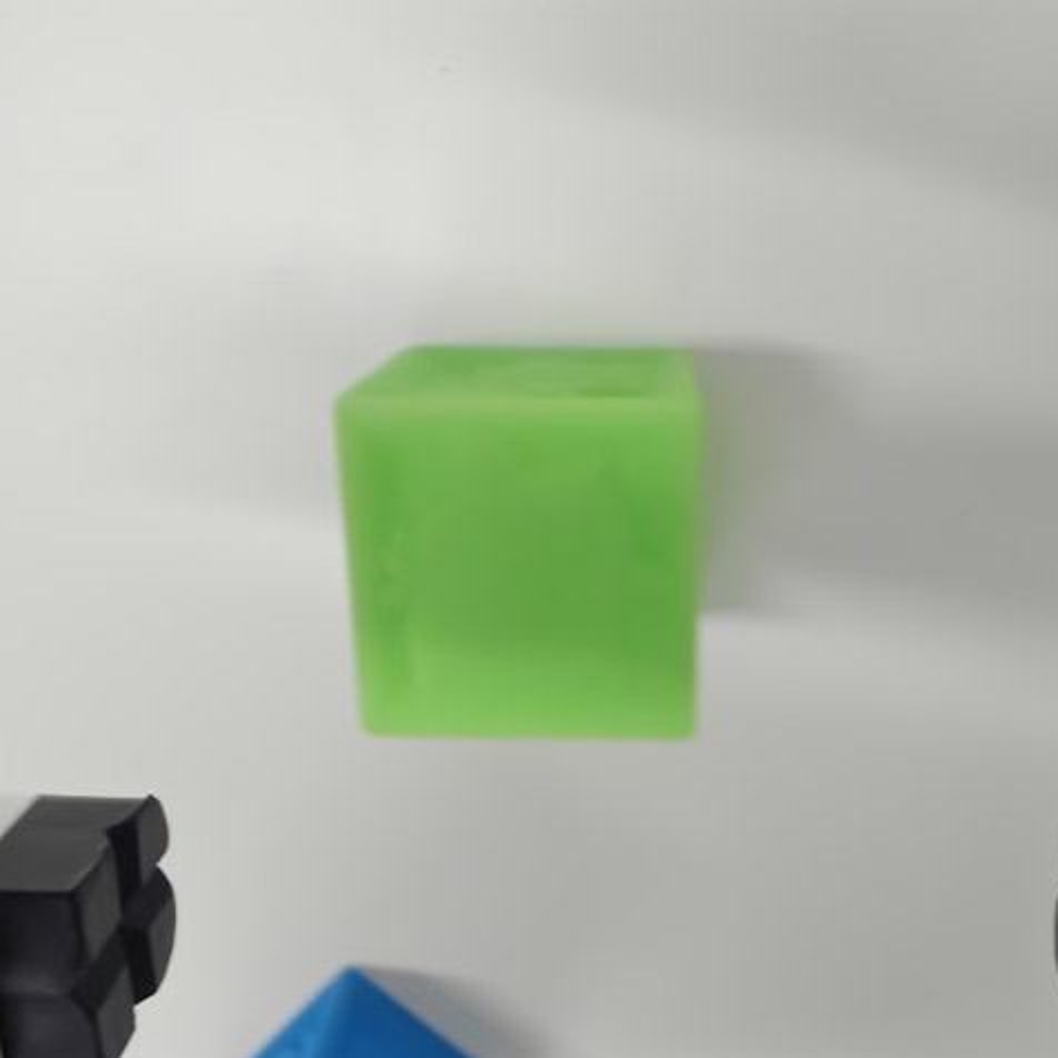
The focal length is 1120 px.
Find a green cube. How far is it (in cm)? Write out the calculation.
Position in the image: (521, 483)
Edges: (347, 542), (696, 542)
Apparent size = 696 - 347 = 349 px
Real size: about 5.2 cm
Distance = focal length * real size / apparent size = 1120 * 5.2 / 349 = 16.7 cm
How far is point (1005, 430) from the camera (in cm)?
21.5
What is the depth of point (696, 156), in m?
0.202
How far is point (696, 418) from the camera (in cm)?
16.5
